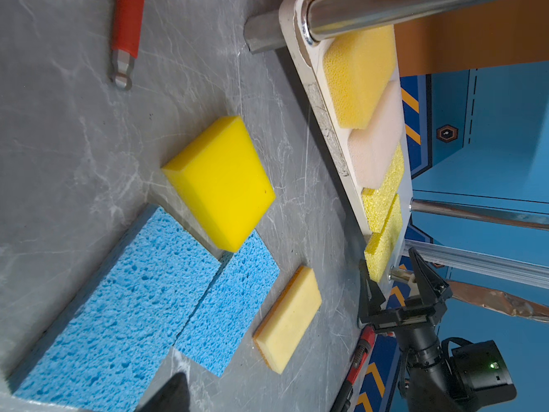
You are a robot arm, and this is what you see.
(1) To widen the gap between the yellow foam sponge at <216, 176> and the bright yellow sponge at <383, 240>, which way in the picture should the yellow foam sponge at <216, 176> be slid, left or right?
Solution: left
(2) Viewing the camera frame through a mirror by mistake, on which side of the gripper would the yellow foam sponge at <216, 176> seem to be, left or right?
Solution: right
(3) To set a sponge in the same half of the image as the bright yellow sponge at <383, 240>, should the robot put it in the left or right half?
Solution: right
